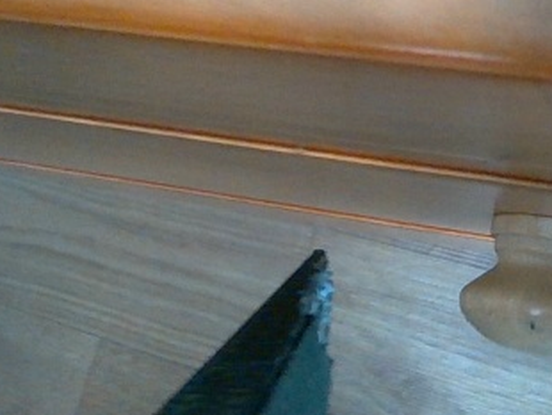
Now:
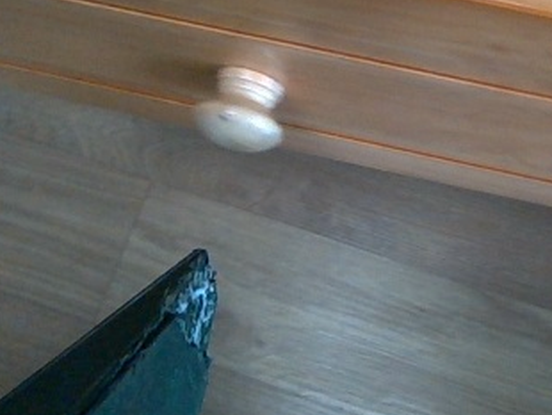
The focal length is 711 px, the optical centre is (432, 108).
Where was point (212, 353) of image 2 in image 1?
out of view
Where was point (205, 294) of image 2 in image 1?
on the gripper
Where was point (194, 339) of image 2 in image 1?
on the gripper
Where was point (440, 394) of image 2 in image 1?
out of view
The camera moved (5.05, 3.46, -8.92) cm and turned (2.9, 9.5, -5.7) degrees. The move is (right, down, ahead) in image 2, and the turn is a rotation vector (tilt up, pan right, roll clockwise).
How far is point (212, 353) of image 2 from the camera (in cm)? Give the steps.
Match in image 1: out of view, so can't triangulate
Depth ≈ 49.1 cm
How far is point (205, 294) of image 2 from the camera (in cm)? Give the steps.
Match in image 1: it moves with the camera, so can't triangulate
Depth ≈ 9.6 cm
